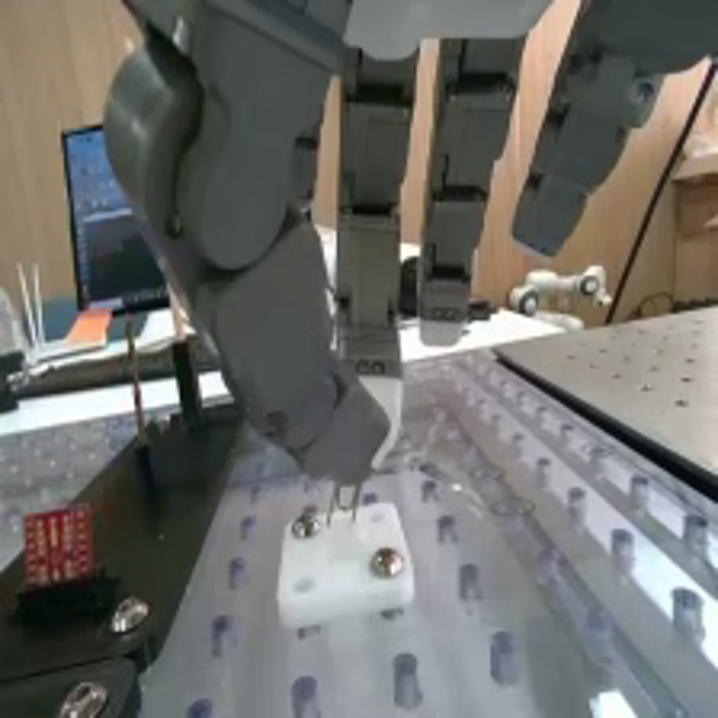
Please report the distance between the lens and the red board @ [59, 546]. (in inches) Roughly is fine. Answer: 5 inches
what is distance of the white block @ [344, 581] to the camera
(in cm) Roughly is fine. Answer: 13 centimeters
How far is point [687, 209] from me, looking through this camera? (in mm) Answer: 2671 millimeters
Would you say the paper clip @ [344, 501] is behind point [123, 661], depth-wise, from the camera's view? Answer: Yes
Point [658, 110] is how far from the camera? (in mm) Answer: 2699 millimeters
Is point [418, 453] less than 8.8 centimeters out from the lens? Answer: No
